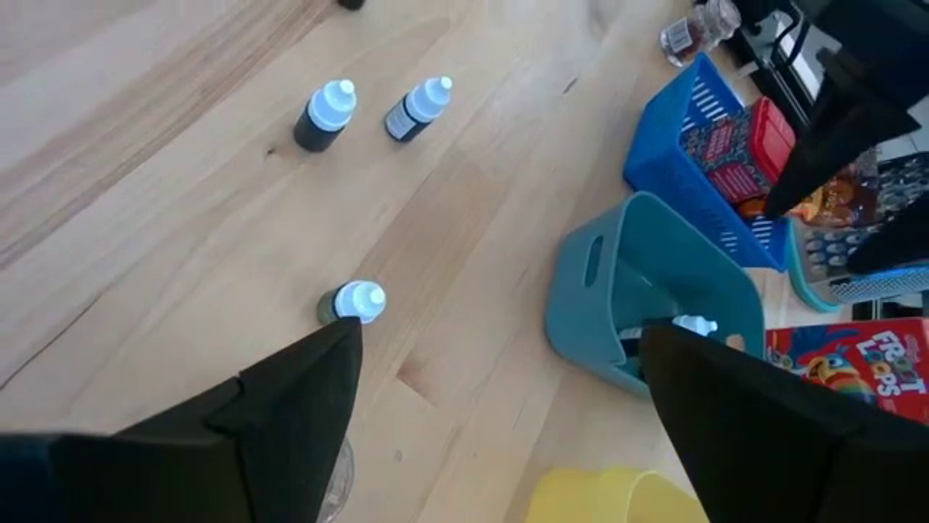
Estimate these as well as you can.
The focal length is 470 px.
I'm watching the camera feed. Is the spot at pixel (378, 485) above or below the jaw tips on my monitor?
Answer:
Below.
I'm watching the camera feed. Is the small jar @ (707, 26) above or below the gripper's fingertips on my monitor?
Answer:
Above.
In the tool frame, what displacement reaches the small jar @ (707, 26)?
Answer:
Right by 21.1 centimeters; up by 10.3 centimeters; forward by 37.3 centimeters.
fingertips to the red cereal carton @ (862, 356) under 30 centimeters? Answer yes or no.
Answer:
No.
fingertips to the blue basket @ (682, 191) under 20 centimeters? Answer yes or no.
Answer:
No.
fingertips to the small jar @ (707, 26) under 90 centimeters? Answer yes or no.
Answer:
Yes.
